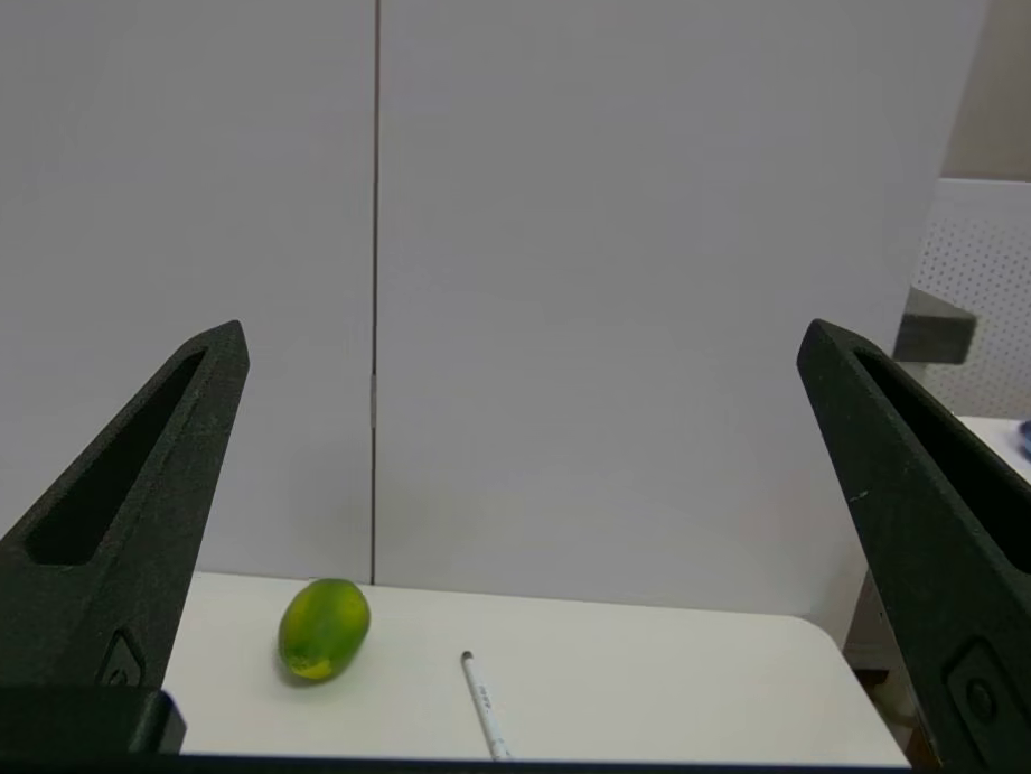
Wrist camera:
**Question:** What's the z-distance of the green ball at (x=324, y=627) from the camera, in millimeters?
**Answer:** About 534 mm.

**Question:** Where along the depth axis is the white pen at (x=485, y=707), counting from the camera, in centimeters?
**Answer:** About 53.4 cm from the camera.

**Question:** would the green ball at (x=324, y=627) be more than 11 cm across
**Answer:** Nope.

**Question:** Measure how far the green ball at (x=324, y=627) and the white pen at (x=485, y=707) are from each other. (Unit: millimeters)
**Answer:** 132 mm

